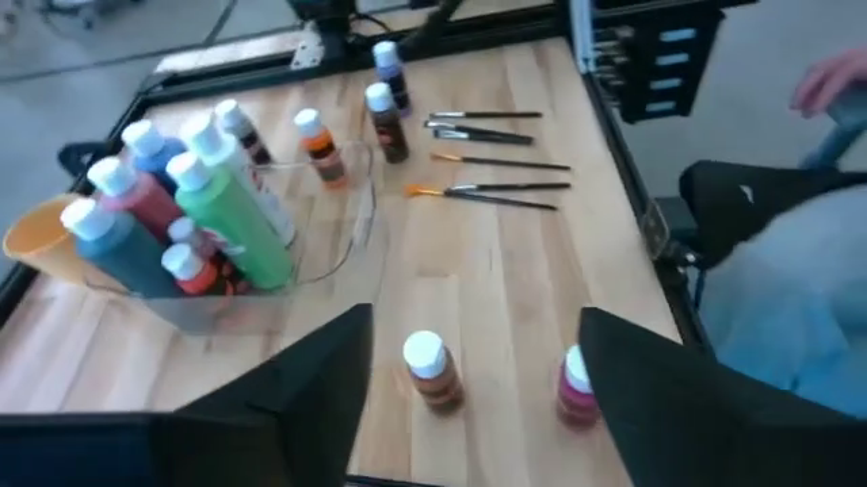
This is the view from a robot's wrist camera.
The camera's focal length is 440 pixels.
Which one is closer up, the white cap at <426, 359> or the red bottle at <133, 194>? the white cap
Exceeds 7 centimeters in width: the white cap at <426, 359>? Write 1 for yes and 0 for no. 0
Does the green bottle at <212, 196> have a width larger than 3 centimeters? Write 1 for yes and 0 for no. 1
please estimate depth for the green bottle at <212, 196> 37.1 centimeters
